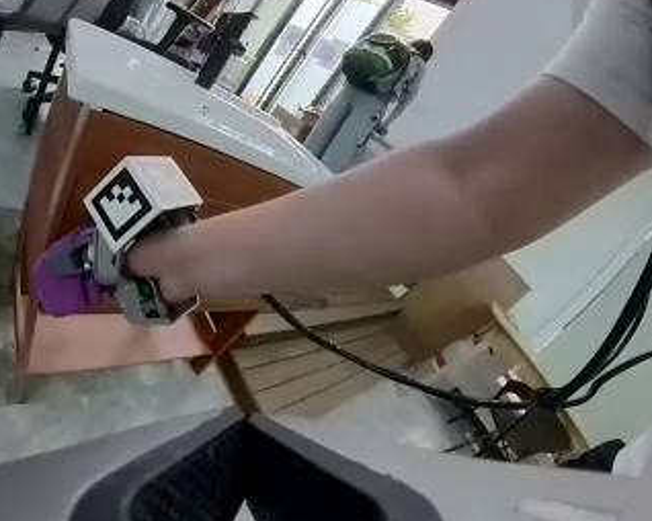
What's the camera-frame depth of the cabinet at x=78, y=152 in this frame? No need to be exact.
26 cm
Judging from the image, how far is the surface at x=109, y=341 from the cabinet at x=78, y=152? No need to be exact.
63 cm
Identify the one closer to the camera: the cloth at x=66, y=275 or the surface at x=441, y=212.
the surface at x=441, y=212
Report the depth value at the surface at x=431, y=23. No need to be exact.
319 cm
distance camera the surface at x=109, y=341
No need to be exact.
68 cm
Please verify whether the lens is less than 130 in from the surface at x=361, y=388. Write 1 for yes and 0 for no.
1
